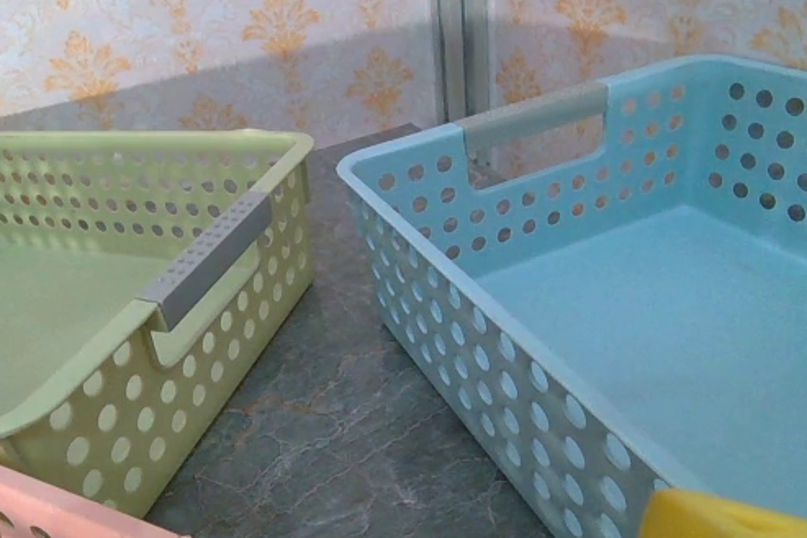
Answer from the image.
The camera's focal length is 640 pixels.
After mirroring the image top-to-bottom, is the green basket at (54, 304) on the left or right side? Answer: Left
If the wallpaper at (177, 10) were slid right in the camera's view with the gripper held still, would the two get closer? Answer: Yes
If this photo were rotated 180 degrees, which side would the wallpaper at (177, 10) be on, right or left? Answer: Right
